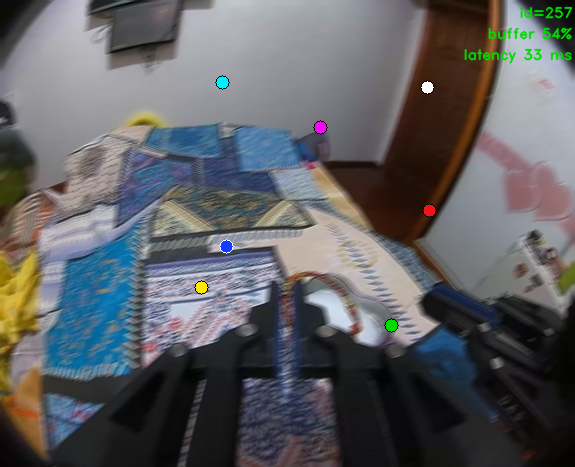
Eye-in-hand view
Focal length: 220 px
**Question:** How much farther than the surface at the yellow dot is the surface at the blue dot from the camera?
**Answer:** 4 cm

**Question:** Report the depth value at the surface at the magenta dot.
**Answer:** 159 cm

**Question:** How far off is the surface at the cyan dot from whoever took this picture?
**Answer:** 107 cm

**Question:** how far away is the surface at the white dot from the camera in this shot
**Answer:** 131 cm

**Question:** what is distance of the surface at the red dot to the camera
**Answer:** 106 cm

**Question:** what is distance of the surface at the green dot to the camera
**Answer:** 18 cm

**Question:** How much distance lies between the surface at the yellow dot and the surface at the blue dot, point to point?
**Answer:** 7 cm

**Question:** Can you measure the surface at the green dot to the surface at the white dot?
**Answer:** 205 cm

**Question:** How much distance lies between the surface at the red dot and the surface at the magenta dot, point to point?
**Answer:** 103 cm

